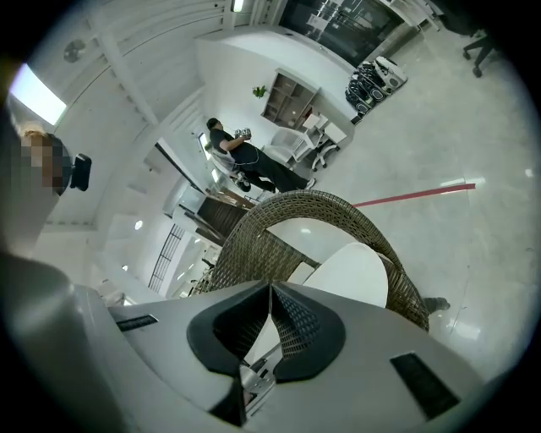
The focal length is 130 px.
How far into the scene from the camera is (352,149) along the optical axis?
3.740 ft

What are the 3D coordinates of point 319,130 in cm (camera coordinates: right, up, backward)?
(57.3, 100.8, -131.2)

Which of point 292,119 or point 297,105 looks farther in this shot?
point 292,119

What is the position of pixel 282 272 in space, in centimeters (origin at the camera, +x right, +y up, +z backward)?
(3.7, -18.3, -38.1)

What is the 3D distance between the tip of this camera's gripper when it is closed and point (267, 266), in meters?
0.30

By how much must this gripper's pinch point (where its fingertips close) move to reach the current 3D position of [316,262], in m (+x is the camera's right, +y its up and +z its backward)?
(0.151, -0.098, -0.271)

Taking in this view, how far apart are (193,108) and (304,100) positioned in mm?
2144

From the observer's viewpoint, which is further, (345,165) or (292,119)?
(292,119)

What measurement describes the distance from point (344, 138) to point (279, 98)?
101.3 cm

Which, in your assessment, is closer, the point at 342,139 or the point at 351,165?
the point at 351,165

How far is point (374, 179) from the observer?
0.71 meters

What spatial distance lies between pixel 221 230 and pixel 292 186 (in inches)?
121.13

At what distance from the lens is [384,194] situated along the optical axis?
0.59 meters

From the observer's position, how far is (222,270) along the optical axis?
38.2 cm

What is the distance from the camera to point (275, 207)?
0.32 meters

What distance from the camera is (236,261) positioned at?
0.39 metres

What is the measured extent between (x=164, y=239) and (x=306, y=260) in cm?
686.3

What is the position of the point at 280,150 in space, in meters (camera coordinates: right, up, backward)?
(0.185, 1.307, -2.441)

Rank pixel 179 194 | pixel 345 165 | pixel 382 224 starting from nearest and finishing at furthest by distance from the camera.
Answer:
pixel 382 224
pixel 345 165
pixel 179 194

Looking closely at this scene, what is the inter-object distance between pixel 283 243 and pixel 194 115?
124.41 inches

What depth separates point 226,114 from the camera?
2.06 meters

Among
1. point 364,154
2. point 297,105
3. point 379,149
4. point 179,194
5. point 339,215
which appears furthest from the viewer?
point 179,194

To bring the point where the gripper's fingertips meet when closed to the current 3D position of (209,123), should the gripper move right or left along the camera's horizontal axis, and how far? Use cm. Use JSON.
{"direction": "left", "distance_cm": 73.1}

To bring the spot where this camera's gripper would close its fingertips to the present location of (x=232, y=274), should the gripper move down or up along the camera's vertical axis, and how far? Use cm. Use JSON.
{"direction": "down", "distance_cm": 13.9}

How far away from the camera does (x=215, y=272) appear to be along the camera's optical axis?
38.1 centimetres

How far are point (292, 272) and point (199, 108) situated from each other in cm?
329.3

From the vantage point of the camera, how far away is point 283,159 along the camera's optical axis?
2.62 m
